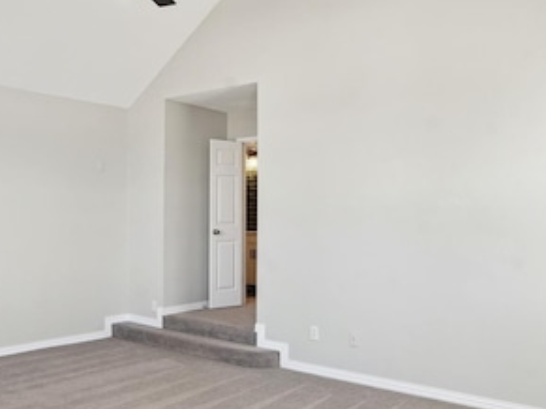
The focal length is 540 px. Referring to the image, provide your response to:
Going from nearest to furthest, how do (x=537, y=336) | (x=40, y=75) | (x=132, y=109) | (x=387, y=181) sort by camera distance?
(x=537, y=336)
(x=387, y=181)
(x=40, y=75)
(x=132, y=109)

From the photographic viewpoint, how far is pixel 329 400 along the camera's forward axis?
13.8 feet

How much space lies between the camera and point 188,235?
22.4ft

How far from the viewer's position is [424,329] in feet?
14.5

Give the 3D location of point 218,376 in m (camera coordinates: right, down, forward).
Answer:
(-0.50, 1.55, 4.77)

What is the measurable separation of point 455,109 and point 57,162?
4182 mm

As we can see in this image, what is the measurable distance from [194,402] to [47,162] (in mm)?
3332

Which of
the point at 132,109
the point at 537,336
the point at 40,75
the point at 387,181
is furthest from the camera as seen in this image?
the point at 132,109

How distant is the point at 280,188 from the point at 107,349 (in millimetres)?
2581

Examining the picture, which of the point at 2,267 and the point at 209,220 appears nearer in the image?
the point at 2,267

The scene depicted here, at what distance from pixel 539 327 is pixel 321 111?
2.49 meters

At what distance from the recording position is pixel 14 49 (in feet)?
17.1

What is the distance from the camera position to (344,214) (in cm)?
488

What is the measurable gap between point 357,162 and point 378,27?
115cm

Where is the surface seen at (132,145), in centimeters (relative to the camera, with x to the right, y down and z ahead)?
(-178, -73, 672)

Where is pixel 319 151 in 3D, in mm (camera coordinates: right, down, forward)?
(406, -476, 5058)

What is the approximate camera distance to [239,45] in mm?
5709

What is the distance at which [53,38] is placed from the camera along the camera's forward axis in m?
5.32

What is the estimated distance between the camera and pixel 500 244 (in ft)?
13.6

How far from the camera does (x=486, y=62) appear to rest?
14.0 feet

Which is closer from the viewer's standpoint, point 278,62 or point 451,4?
point 451,4

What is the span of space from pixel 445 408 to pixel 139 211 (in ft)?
13.6

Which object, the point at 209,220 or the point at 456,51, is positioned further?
the point at 209,220
